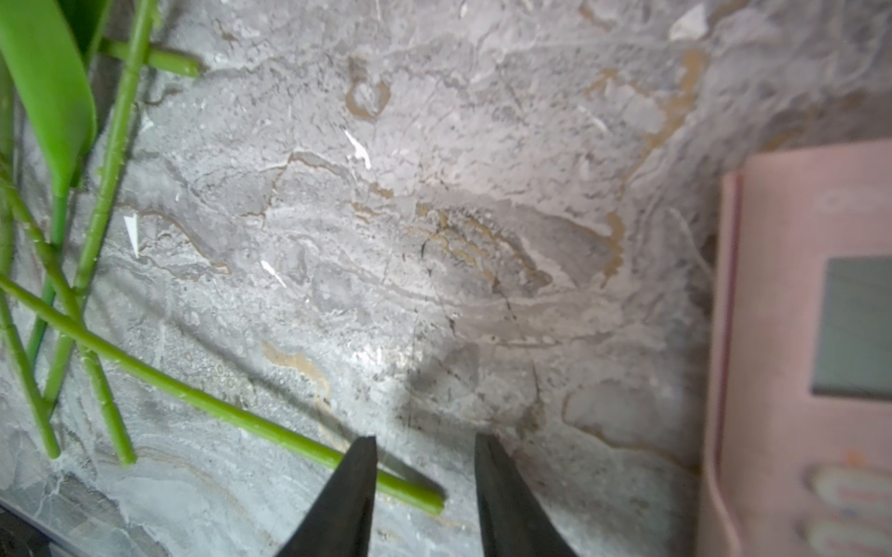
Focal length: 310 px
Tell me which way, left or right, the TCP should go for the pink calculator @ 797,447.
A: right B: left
A
